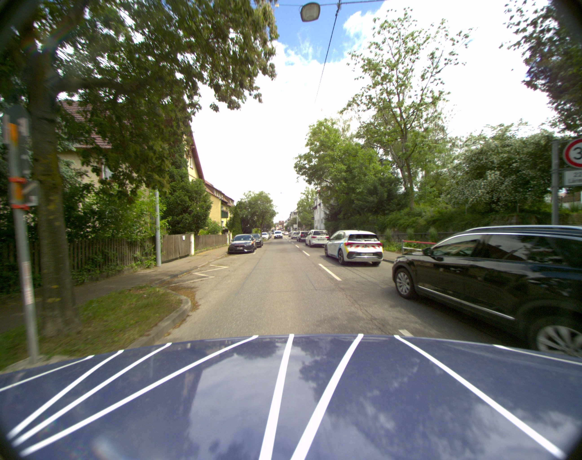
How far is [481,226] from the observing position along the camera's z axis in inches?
411

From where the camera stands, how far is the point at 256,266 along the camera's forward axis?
31.9 feet

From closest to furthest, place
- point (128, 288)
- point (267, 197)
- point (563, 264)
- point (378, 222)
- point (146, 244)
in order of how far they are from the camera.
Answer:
point (563, 264), point (128, 288), point (146, 244), point (378, 222), point (267, 197)

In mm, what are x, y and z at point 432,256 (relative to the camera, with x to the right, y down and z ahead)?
(2522, 443, 3685)

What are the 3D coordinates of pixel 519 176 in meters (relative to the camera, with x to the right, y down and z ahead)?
(10.35, -2.55, 9.31)

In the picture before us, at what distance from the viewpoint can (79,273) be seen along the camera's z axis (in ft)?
19.5

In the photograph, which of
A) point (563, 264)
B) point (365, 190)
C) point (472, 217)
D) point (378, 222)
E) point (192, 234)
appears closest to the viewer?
point (563, 264)

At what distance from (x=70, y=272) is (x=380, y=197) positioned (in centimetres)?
1992

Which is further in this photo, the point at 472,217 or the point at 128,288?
the point at 472,217

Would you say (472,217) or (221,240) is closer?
(472,217)

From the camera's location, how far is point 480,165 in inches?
406

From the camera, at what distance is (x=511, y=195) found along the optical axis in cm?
919

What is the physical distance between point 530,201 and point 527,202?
33cm

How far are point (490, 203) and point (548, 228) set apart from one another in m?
2.28

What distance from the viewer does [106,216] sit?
625 centimetres

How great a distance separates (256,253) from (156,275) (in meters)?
7.97

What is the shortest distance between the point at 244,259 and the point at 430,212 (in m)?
14.3

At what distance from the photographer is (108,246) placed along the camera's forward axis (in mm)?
6963

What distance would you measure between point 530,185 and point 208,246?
1929 cm

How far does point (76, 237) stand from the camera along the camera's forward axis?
5.74 meters

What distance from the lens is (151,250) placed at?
921 centimetres

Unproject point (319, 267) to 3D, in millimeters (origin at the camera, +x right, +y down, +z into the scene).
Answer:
(1183, 1509, 8879)

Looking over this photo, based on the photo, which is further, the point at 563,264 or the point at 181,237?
the point at 181,237
